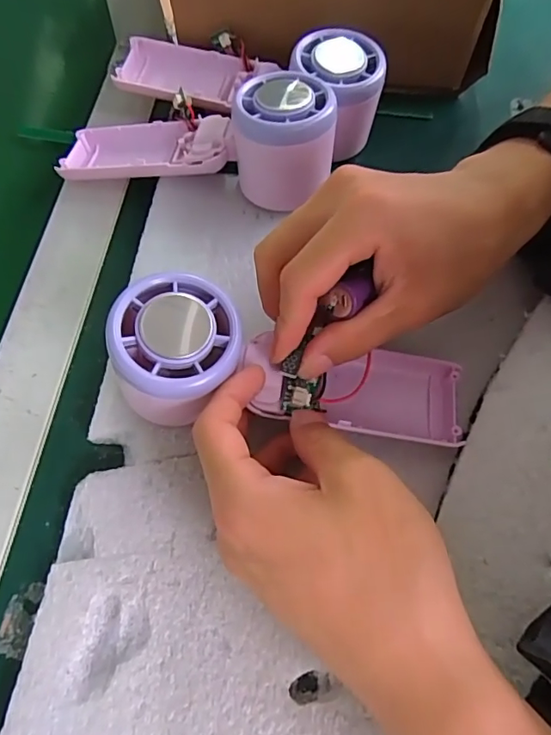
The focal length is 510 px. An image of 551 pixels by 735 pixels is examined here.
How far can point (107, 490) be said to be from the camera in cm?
23.6

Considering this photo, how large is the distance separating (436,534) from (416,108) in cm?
30.8

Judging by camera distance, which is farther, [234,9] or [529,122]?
[234,9]

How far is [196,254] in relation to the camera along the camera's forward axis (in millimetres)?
294

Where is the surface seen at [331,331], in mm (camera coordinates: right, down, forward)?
(24, -15, 222)

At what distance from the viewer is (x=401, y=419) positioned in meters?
0.245

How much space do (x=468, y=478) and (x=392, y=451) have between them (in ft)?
0.116

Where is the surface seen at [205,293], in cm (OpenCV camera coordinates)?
(-3.0, -3.2, 22.4)

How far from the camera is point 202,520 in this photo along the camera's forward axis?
0.235m

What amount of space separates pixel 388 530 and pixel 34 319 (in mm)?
223

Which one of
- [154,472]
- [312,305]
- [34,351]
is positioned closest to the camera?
[312,305]

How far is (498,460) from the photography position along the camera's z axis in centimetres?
23.6

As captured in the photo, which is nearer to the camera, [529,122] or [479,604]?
[479,604]

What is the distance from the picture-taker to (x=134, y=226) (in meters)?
0.306

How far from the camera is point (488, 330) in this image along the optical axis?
0.916 ft

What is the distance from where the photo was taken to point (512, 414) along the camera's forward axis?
0.243 meters

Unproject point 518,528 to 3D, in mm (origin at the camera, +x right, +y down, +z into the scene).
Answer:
(107, 71, 228)

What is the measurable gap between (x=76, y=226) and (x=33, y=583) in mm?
202

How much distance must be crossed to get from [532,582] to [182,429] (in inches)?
6.67

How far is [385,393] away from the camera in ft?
0.822

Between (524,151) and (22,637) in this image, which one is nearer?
(22,637)

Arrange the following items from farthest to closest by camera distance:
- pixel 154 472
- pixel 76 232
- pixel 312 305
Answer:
pixel 76 232
pixel 154 472
pixel 312 305

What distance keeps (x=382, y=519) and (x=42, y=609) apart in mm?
151
